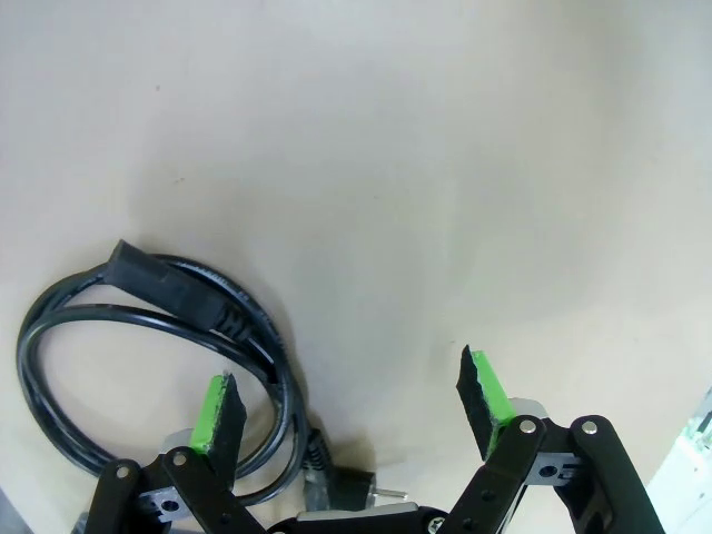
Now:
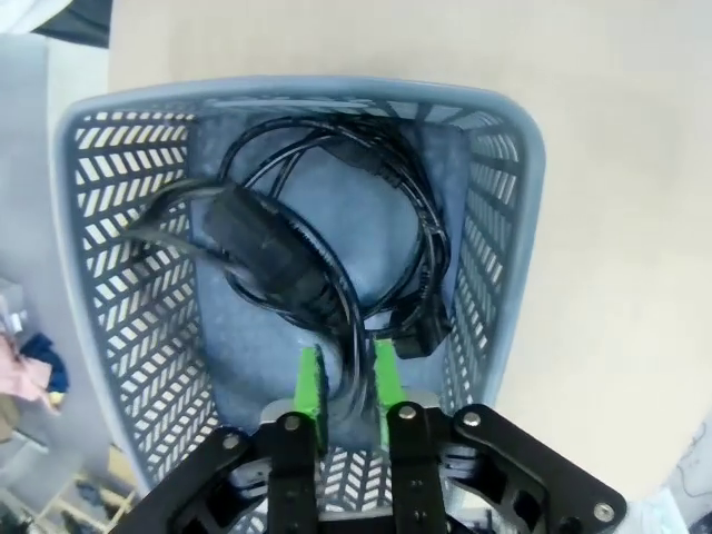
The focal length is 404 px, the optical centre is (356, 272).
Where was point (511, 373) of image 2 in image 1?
out of view
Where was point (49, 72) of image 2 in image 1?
out of view
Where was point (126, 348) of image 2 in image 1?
out of view
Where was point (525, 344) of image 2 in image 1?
out of view
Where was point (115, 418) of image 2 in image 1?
out of view
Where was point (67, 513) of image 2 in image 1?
out of view
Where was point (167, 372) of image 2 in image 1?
out of view
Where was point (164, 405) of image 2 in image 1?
out of view
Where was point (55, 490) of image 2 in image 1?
out of view
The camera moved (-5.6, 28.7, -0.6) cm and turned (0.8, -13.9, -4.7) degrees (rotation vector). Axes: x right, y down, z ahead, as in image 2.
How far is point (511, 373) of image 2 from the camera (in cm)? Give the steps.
Match in image 1: out of view, so can't triangulate
Estimated depth ~ 30.4 cm
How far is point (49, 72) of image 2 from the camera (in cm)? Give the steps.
Match in image 1: out of view, so can't triangulate
Estimated depth ~ 117.2 cm
